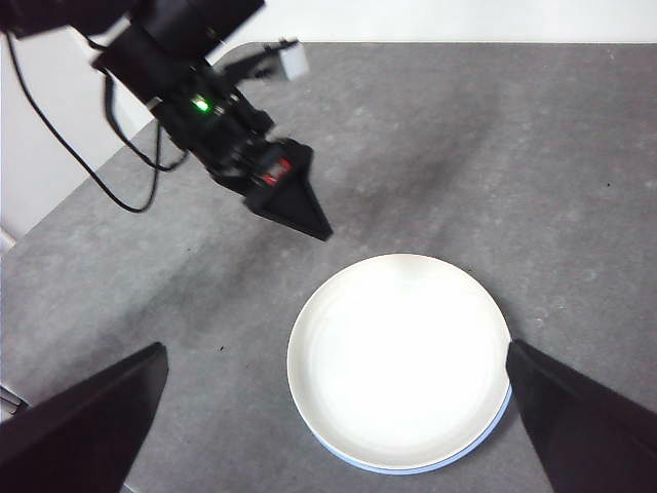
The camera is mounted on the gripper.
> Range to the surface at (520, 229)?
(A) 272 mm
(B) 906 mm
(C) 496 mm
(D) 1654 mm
(C) 496 mm
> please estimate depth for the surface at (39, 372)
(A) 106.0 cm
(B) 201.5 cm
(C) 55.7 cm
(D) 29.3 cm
(C) 55.7 cm
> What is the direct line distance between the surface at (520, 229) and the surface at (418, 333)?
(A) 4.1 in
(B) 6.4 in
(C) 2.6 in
(B) 6.4 in
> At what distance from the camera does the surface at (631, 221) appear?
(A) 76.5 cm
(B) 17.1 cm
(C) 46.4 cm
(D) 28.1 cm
(C) 46.4 cm
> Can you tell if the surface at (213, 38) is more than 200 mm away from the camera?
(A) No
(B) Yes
(B) Yes
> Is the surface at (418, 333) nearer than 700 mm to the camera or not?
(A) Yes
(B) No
(A) Yes
